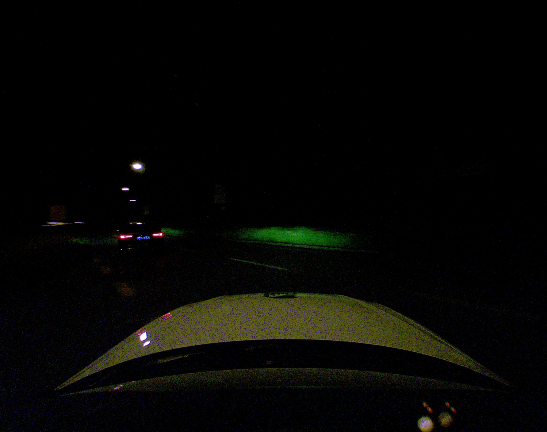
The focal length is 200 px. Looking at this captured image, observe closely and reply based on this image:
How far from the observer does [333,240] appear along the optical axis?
9188 mm

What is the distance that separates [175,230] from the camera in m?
24.0

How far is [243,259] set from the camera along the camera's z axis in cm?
771

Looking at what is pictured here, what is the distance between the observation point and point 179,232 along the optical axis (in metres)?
22.0

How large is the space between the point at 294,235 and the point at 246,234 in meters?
4.41

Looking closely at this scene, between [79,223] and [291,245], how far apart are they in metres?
96.3

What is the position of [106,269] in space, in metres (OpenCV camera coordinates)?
(-5.79, 1.82, 6.93)

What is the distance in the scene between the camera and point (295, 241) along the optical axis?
35.2 feet

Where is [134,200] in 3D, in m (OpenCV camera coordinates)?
(-41.68, -4.17, 59.92)

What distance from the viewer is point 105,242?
1760 centimetres

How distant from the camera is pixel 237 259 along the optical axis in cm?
777

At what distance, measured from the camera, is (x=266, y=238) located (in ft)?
40.2

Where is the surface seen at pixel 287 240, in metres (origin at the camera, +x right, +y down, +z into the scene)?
(0.55, 1.36, 11.05)

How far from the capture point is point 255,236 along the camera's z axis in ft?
42.4
